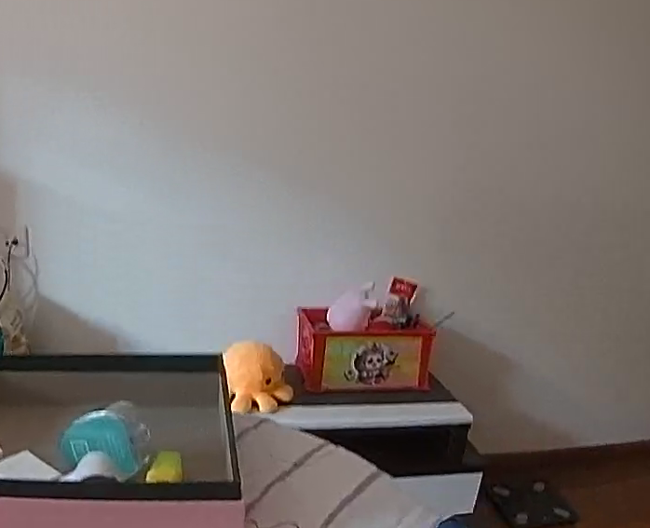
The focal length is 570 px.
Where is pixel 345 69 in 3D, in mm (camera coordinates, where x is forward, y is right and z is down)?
(1519, 74, -532)

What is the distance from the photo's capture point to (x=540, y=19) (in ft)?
5.38

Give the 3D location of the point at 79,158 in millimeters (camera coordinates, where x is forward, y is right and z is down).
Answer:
(1384, -621, -291)

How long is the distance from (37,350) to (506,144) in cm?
148.5

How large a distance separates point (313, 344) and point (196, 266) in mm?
379

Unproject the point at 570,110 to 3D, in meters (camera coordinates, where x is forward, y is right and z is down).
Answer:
(1.700, 0.810, -0.510)

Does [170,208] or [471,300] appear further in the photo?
[471,300]

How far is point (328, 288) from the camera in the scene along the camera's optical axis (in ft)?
5.21

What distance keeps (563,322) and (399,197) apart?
0.72 meters

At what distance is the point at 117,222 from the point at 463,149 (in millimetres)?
990

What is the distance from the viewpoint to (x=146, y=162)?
1427mm

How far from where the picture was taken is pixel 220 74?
1444 mm

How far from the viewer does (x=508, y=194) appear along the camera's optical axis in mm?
1683

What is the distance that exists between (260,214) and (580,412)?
1320mm

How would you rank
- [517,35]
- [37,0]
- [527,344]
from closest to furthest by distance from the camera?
1. [37,0]
2. [517,35]
3. [527,344]

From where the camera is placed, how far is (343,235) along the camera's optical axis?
157.8cm

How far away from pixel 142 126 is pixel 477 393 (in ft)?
4.15

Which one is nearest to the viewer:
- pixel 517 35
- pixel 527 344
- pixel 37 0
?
pixel 37 0

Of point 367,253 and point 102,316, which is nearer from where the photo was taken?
point 102,316

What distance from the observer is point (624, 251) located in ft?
5.98

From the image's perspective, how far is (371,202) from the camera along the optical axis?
5.200ft

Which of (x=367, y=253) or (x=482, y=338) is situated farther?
(x=482, y=338)

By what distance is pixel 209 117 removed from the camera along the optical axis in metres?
1.45
